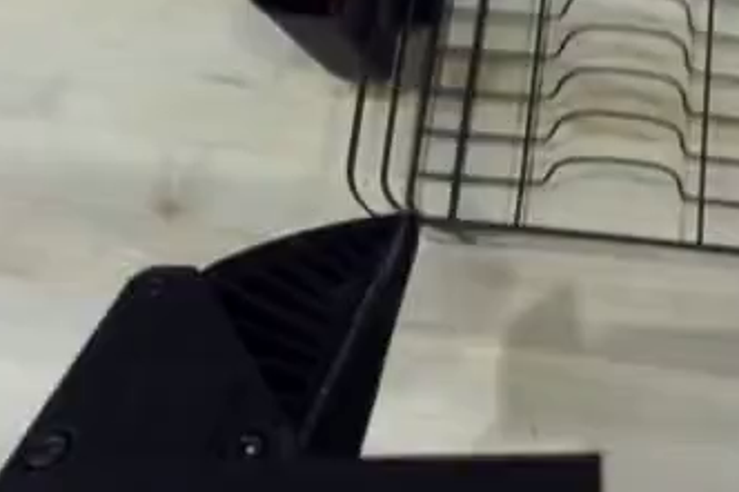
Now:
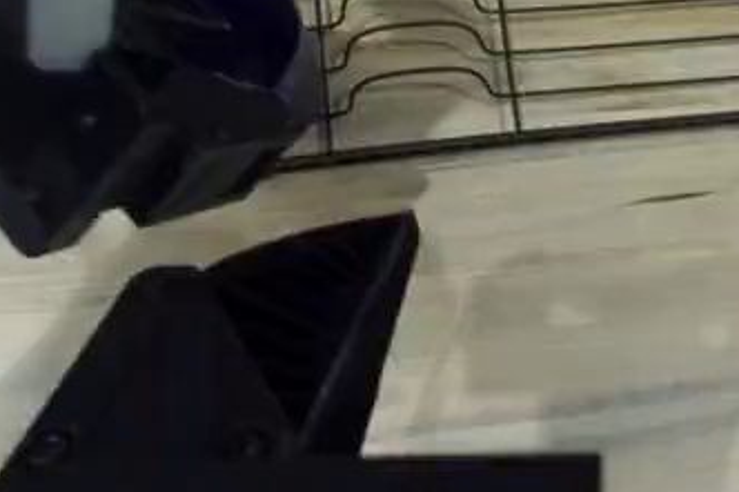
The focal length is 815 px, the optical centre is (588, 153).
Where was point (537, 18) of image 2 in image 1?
out of view
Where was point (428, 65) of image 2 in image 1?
[626, 155]
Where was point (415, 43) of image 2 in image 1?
[620, 133]
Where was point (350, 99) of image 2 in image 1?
[548, 172]
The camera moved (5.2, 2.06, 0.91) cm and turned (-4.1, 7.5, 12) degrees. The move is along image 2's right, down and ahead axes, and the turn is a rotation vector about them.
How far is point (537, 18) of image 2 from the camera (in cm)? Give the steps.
In image 1: out of view, so can't triangulate
Estimated depth ~ 52.1 cm
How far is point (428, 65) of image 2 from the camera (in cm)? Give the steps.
In image 1: (626, 155)
Lens distortion: small
With the camera's turn undone = (626, 155) rotated by (4.1, -7.5, -12) degrees = (513, 100)
Disparity in x = 513 - 428 = 85 px
Pixels from centre = 513 - 588 = -75 px
Depth = (focal length * move right - pixels from centre * move ahead) / disparity = (815 * 5.2 - (-75) * 0.91) / 85 = (4238 - (-68.25)) / 85 = 4306.25 / 85 = 50.7 cm
